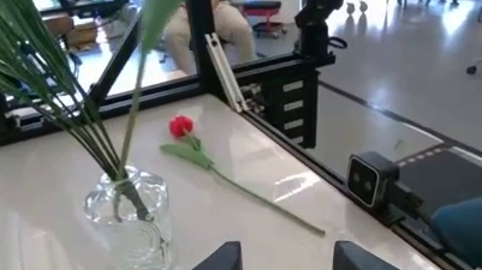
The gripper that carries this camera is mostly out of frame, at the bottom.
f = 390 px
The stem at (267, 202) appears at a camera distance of 441 millimeters.
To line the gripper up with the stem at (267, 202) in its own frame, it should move 7 millimeters right and 105 millimeters down.
